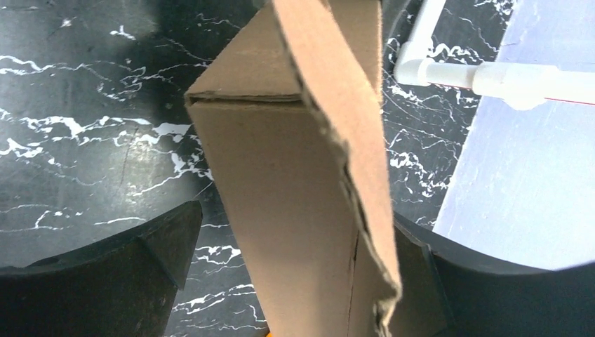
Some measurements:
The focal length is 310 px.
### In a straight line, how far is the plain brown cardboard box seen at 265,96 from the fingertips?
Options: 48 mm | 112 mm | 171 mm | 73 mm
73 mm

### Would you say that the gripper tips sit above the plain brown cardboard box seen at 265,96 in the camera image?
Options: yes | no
no

